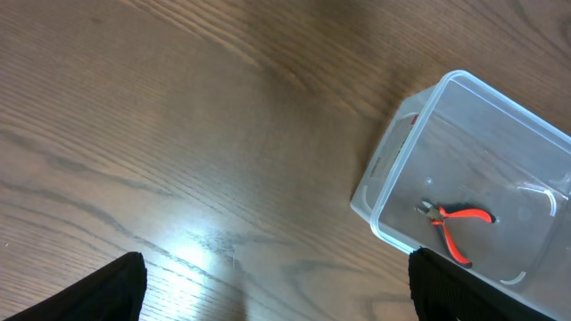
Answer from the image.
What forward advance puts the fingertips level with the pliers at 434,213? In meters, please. 0.245 meters
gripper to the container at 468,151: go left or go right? right
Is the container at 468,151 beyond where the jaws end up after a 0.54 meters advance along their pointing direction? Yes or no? no
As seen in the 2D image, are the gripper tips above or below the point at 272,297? above
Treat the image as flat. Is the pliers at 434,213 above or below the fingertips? above
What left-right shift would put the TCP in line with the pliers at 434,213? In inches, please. 7.8 inches right
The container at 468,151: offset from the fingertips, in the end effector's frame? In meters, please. 0.246 meters right, 0.087 meters down, 0.286 meters forward
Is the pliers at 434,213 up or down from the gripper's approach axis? down
